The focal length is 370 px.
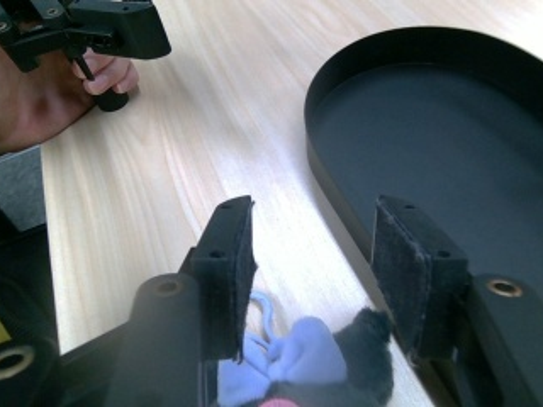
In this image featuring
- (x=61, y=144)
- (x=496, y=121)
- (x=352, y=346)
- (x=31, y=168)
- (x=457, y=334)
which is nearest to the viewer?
(x=457, y=334)

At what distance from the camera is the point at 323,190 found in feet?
0.708

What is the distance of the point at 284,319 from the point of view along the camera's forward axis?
0.597 feet

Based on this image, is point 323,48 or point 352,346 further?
point 323,48

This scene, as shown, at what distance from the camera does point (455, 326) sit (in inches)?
2.74

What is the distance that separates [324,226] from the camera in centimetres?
20.7

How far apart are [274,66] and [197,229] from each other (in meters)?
0.146

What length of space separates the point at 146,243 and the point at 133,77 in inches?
5.03

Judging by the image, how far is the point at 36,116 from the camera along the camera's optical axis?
25.1 cm

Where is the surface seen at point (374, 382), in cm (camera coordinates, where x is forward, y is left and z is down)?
(16.3, -4.6, 8.0)

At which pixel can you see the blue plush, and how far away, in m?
[297,356], 0.137 m

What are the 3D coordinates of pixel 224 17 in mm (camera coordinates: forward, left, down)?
(325, 41, -164)

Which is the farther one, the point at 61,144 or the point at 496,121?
the point at 61,144

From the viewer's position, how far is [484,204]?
0.660 feet

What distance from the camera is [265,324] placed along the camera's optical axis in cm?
18.0

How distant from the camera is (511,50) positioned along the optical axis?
22.4cm

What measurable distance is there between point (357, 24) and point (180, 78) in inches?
5.95

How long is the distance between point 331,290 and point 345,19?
235 mm
